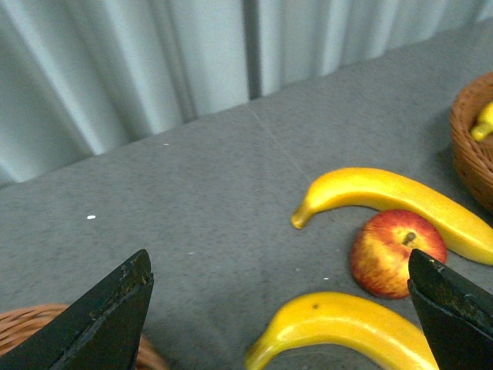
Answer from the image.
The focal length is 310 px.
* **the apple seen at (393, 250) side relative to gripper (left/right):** right
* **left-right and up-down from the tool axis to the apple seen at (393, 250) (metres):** right 0.105 / down 0.090
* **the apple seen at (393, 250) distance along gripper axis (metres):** 0.104
